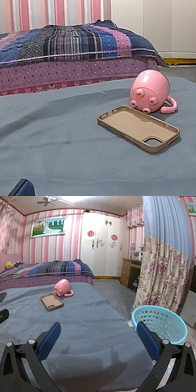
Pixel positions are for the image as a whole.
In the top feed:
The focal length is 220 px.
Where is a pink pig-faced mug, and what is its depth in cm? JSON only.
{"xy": [151, 96], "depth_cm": 42.5}
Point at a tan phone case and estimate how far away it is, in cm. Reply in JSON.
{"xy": [139, 134], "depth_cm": 37.7}
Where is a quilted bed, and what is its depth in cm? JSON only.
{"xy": [31, 54], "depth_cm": 119.6}
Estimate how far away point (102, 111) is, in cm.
45.5
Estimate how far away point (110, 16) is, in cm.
245.1
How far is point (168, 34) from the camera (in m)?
2.687
